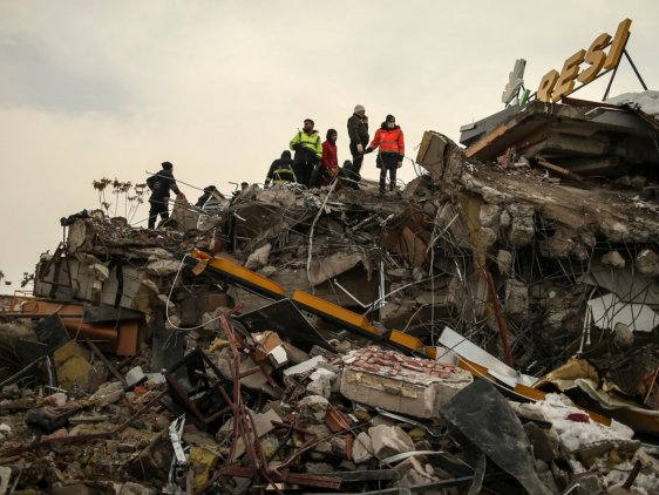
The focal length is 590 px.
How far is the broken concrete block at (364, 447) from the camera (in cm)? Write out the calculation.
Opposite edges: (362, 431), (362, 462)
True size ≈ 24.8 cm
Size in the image = 462 − 431 = 31 px
Depth = focal length × true size ÷ size in the image = 590 × 24.8 ÷ 31 = 472.0 cm
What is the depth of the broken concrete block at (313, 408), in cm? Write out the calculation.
Opposite edges: (297, 405), (329, 405)
True size ≈ 27.7 cm
Size in the image = 329 − 297 = 32 px
Depth = focal length × true size ÷ size in the image = 590 × 27.7 ÷ 32 = 510.7 cm
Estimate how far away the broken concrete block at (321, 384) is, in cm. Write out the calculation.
Opposite edges: (325, 368), (318, 395)
True size ≈ 26.0 cm
Size in the image = √((325 − 318)² + (395 − 368)²) = 28 px
Depth = focal length × true size ÷ size in the image = 590 × 26.0 ÷ 28 = 547.9 cm
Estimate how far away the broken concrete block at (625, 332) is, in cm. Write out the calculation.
Opposite edges: (622, 322), (622, 346)
True size ≈ 27.9 cm
Size in the image = 346 − 322 = 24 px
Depth = focal length × true size ÷ size in the image = 590 × 27.9 ÷ 24 = 685.9 cm
